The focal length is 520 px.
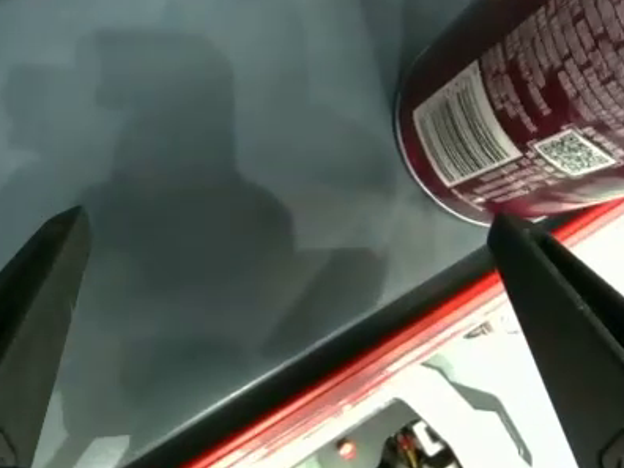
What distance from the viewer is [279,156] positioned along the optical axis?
15.6 cm

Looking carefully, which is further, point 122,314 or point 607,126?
point 122,314

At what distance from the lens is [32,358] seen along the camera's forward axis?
0.289ft

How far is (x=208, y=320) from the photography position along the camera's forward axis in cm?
14.5

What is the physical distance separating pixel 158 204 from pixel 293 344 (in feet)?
0.187

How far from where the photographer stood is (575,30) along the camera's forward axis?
0.343ft

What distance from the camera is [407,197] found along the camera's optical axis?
0.163 m

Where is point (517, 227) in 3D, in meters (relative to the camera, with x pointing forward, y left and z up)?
(0.122, -0.046, 0.001)

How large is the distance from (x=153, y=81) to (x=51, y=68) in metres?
0.030

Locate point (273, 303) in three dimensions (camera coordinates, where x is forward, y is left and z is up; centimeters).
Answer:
(15.0, 1.2, -2.1)

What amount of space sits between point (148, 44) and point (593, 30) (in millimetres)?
114

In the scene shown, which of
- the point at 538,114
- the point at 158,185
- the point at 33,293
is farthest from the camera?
the point at 158,185

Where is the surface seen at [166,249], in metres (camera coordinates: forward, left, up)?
(0.145, 0.043, -0.005)

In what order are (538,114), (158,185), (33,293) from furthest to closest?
1. (158,185)
2. (538,114)
3. (33,293)

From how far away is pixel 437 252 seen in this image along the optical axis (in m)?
0.163

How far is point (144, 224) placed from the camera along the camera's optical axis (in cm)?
14.5

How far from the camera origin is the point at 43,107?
142 mm

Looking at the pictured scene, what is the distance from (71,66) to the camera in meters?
0.146

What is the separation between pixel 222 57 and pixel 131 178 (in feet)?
0.154

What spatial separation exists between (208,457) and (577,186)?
118 millimetres

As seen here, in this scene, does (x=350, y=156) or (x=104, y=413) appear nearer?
(x=104, y=413)

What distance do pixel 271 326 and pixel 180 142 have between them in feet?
0.200
